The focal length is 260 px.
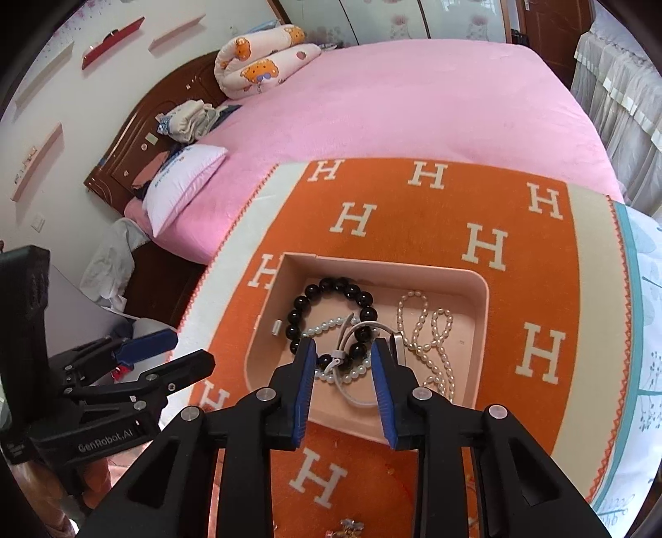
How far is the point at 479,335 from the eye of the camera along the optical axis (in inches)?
6.22

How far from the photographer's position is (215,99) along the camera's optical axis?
131.5 cm

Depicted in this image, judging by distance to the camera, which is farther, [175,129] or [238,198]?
[175,129]

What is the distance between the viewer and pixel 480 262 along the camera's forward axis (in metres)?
0.21

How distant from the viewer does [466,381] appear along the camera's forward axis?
0.17 metres

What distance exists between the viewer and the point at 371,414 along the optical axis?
0.624 feet

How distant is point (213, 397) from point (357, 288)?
0.21 metres

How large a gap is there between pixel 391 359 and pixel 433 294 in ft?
0.41

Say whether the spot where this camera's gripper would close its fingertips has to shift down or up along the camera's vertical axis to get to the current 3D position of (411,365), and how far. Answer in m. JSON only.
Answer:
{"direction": "down", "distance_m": 0.029}

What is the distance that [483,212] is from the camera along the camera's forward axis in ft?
0.77

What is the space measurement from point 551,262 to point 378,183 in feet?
0.73

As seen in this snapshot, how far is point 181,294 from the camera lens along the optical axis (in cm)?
127.3

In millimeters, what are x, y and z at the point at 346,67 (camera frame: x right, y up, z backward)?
(23, 1124, -963)

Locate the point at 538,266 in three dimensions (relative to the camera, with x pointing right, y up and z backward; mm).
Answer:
(187, 18, -189)

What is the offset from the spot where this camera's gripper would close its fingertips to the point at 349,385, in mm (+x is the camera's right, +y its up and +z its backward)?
(6, -50, -78)

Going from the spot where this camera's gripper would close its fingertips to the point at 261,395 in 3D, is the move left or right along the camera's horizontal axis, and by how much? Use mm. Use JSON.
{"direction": "left", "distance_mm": 28}

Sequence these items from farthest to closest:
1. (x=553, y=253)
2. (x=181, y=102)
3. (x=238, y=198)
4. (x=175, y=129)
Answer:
(x=181, y=102)
(x=175, y=129)
(x=238, y=198)
(x=553, y=253)

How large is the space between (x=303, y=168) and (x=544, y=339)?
1.283ft

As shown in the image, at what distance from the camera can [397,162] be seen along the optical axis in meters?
0.31

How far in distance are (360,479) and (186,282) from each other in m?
1.45

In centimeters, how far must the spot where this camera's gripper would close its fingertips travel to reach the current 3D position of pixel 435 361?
10.0

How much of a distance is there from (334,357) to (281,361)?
66 millimetres

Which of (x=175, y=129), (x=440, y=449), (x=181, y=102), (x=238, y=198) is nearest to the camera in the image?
(x=440, y=449)

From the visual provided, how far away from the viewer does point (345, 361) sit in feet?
0.67

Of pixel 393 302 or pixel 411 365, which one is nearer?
pixel 411 365

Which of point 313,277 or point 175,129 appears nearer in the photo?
point 313,277

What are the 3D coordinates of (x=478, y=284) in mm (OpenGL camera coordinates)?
(100, 0, -167)
